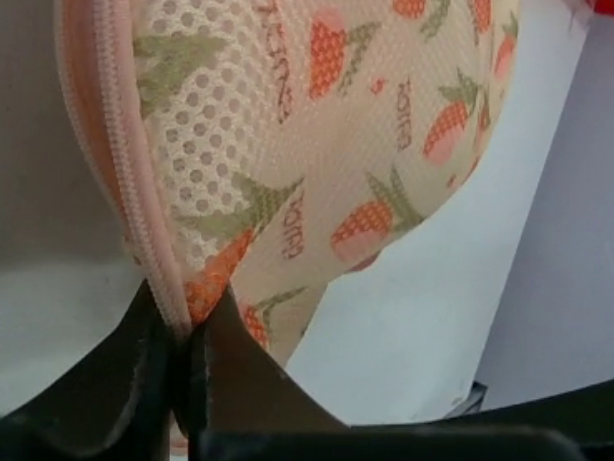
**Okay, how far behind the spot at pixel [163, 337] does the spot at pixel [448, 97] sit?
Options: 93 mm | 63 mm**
93 mm

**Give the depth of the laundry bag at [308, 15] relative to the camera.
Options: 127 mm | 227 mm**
127 mm

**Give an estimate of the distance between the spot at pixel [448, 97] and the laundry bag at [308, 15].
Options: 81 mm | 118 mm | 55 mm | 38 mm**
81 mm

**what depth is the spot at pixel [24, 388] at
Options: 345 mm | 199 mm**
199 mm

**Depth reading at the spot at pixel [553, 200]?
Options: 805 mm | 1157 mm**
805 mm

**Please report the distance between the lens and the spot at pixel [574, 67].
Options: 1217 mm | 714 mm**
714 mm

